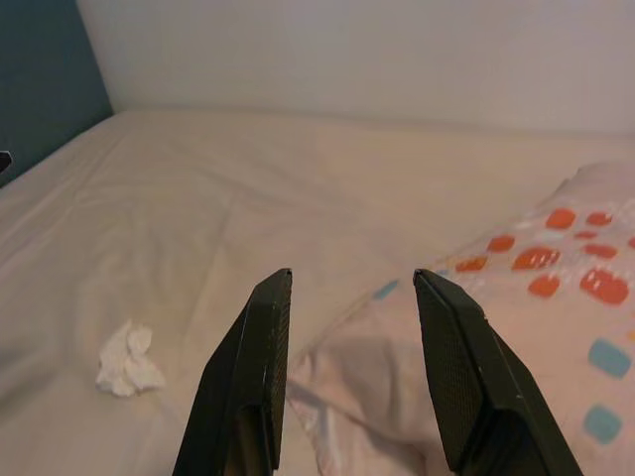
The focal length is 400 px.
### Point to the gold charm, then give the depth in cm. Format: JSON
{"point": null, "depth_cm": null}

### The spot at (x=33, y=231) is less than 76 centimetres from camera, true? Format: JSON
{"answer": true}

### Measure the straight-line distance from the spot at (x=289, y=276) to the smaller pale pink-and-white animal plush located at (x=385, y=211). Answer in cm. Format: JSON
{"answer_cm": null}

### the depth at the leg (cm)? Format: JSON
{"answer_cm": null}

